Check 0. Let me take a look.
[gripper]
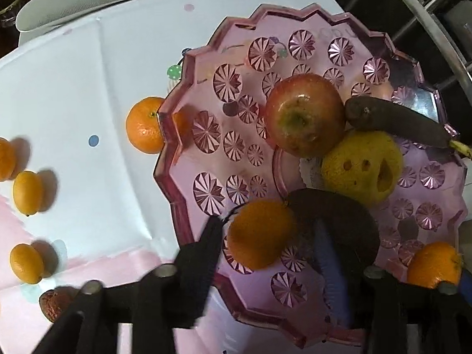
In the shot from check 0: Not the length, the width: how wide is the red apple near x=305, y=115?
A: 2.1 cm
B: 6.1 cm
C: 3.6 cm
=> B
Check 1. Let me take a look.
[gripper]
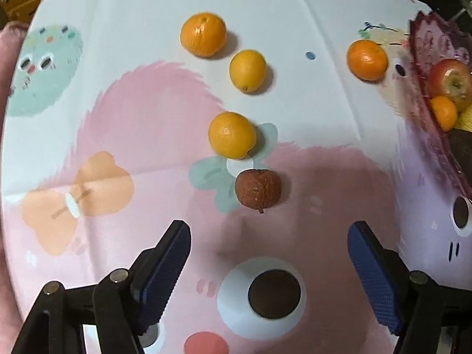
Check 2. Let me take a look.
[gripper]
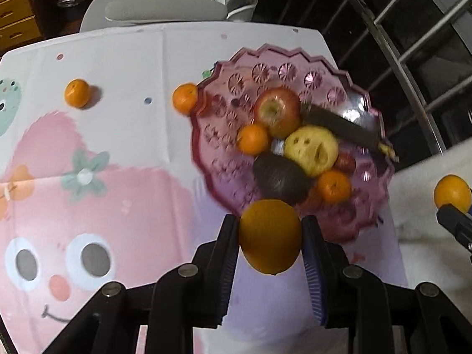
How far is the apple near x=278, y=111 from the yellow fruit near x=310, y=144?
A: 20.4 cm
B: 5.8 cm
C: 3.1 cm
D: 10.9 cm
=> B
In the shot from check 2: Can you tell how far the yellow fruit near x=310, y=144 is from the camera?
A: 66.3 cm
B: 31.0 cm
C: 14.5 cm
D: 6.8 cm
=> B
